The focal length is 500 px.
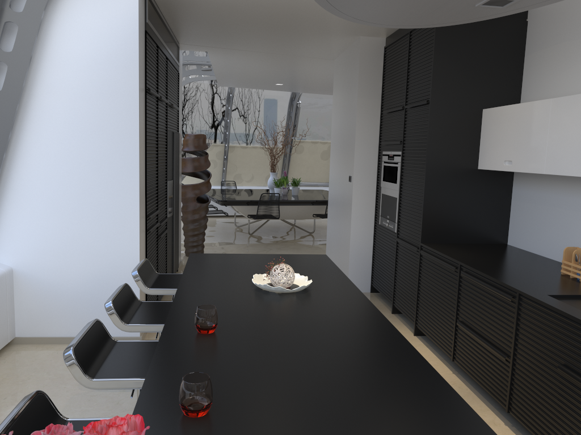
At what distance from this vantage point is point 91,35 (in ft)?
12.5

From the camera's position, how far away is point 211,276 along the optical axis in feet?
9.85

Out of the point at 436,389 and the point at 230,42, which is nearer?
the point at 436,389

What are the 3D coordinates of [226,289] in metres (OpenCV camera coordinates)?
(-0.35, 0.39, 2.73)

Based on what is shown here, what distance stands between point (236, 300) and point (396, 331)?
0.82 m

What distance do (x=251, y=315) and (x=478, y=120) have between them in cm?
301

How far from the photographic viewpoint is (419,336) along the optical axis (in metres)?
4.54

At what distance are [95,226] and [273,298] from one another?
205cm

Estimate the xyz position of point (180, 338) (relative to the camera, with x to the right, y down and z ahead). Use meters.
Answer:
(-0.44, 0.48, 2.01)

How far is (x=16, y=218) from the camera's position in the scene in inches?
155

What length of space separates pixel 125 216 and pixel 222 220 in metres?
7.62

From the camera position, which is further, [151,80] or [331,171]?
[331,171]

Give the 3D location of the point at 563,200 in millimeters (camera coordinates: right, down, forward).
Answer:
(2059, -126, 3791)

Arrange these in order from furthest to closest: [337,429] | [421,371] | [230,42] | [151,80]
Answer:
1. [230,42]
2. [151,80]
3. [421,371]
4. [337,429]

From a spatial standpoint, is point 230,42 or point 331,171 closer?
point 230,42

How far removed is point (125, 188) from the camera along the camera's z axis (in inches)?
157

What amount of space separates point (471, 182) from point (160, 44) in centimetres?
317

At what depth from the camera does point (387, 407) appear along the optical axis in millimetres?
1515

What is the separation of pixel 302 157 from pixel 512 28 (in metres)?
8.69

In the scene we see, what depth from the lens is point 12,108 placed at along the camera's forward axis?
3735 mm

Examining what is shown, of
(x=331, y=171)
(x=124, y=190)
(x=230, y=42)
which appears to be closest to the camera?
(x=124, y=190)

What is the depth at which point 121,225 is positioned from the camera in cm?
401

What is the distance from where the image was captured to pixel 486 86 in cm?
432
